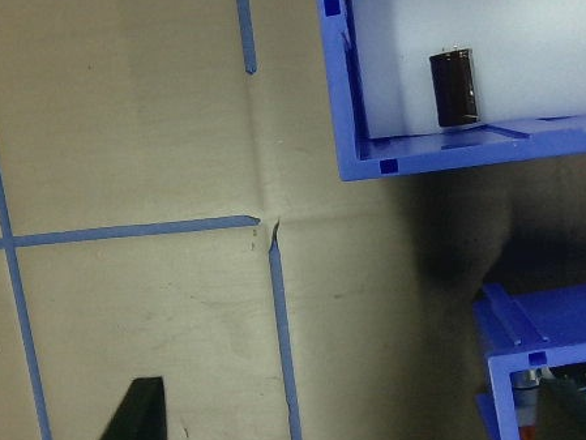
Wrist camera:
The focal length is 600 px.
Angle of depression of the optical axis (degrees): 76
